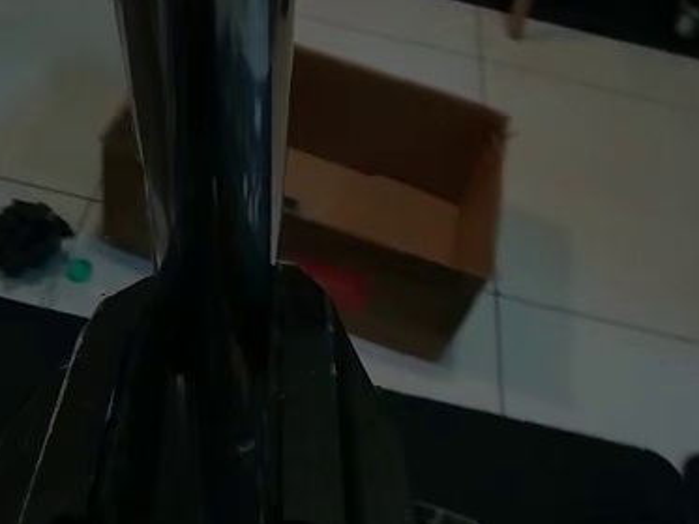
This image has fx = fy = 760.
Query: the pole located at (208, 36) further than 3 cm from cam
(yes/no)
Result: Yes.
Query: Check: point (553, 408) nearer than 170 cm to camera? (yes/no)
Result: Yes.
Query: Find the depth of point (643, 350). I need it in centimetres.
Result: Looks like 96.4 cm.
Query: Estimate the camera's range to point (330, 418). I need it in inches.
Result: Its depth is about 2.9 in.
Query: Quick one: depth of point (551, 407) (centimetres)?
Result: 88.1 cm.
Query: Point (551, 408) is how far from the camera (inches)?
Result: Looks like 34.6 in.
